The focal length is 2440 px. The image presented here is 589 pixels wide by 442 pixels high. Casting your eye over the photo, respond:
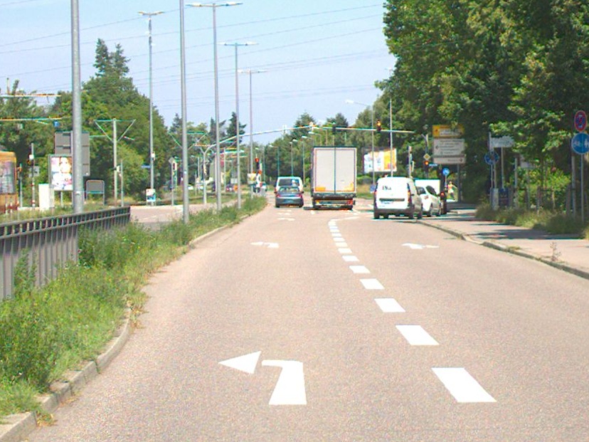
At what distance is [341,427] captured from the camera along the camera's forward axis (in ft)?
48.7

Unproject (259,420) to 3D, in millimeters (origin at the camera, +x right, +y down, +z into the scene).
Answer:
(-215, 1240, 15313)

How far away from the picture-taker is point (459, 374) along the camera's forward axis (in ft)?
61.8

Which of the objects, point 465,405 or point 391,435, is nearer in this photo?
point 391,435

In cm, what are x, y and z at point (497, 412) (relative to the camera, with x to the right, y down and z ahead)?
(132, 124, 1582)

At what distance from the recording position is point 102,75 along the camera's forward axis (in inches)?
1651

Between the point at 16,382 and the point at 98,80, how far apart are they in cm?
2634

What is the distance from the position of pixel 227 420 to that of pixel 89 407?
124cm

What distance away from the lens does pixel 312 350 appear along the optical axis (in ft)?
69.9

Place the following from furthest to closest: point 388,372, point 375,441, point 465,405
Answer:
point 388,372 → point 465,405 → point 375,441

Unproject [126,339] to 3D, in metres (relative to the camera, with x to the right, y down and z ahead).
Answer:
(-1.45, 1.01, 21.06)

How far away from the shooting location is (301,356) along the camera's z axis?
68.4ft

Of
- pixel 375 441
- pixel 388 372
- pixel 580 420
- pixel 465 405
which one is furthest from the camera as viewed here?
pixel 388 372

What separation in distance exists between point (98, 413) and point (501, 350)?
6.42 metres

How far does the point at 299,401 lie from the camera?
16685 mm

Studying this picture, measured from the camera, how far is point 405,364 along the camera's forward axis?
2004cm

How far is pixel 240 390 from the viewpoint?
17534mm

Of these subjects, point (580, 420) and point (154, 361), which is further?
point (154, 361)

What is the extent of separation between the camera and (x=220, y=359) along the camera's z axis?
2039 centimetres

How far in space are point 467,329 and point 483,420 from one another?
965 cm

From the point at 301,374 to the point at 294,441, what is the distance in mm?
4808

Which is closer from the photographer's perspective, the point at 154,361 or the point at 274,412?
the point at 274,412

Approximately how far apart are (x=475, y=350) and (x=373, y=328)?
11.5ft
